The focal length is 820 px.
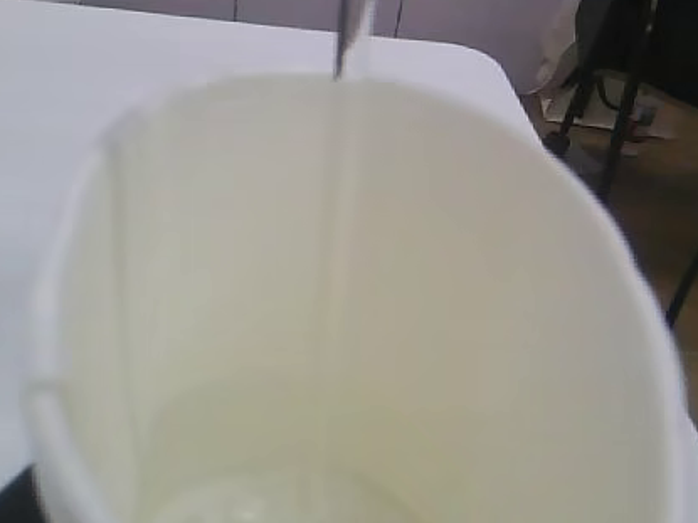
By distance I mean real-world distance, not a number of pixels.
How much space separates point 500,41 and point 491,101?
1.543m

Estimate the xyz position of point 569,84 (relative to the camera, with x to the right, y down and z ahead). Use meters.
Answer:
(0.459, -0.371, 1.773)

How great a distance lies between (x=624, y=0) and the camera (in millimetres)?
1343

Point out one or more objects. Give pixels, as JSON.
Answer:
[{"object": "cup", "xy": [458, 288]}]

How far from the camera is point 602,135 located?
1.979 metres

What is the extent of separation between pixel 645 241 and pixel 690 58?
40.2 cm

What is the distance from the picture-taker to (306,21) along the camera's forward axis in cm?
179.6

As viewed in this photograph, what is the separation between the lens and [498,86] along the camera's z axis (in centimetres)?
42.8

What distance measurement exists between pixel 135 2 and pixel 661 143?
1258 millimetres

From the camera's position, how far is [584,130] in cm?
198.5

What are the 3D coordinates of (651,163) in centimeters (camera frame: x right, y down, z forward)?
(68.3, -22.2, 194.0)

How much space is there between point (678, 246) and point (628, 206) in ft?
0.474

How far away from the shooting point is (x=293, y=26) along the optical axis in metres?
1.799

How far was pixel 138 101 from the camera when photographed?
35.5cm

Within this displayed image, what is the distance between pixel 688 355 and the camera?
138.8 centimetres

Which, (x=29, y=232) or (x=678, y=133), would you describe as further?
(x=678, y=133)
